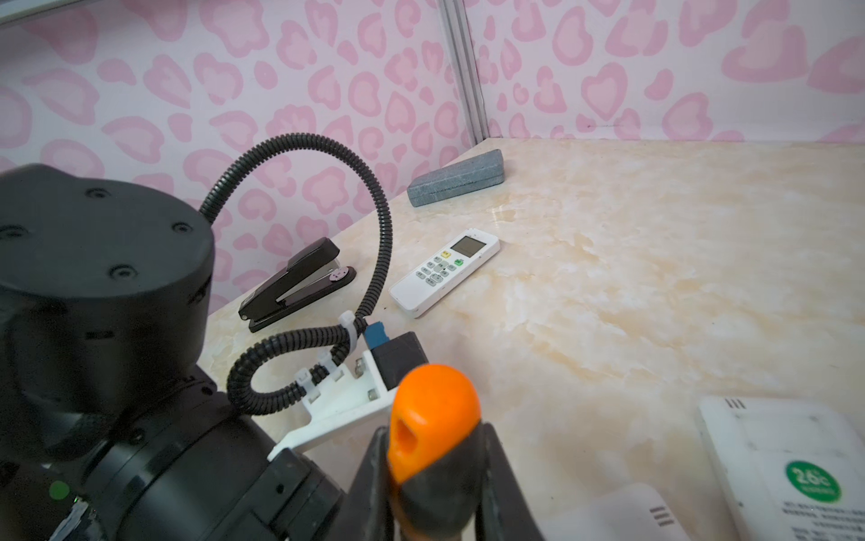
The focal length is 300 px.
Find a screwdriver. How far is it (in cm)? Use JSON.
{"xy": [437, 453], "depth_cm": 6.5}
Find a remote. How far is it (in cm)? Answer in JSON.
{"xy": [464, 254], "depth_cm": 34.2}
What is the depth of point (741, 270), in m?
0.23
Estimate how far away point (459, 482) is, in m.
0.07
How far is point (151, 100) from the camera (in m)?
0.43
